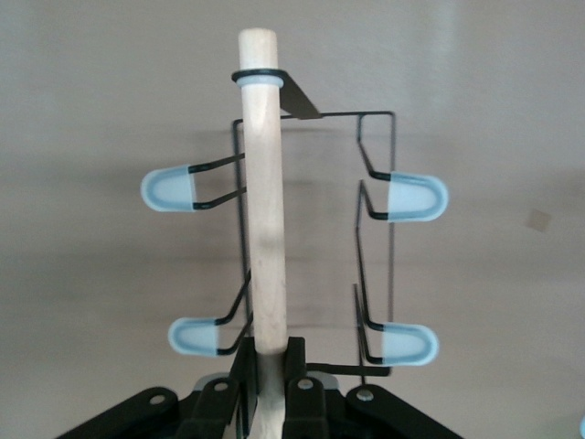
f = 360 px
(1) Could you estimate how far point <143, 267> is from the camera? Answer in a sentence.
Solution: The camera depth at point <143, 267> is 41.4 cm.
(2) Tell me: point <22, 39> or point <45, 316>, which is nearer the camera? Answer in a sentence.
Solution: In this photo, of point <22, 39> and point <45, 316>, the one closer to the camera is point <22, 39>.
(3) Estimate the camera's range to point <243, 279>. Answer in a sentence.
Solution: The distance from the camera to point <243, 279> is 42.9 cm.
